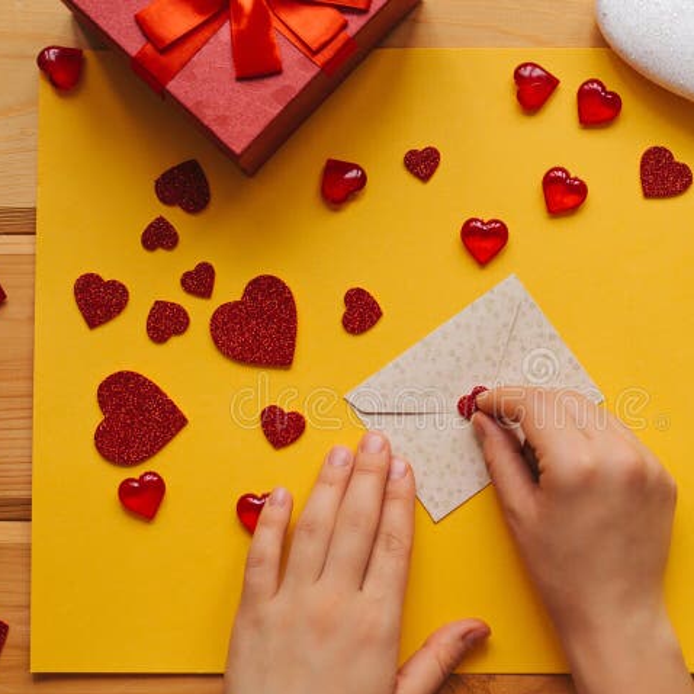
Is the large red glitter heart located at (134, 418)'s width under 30 millimetres? Answer yes or no.
no

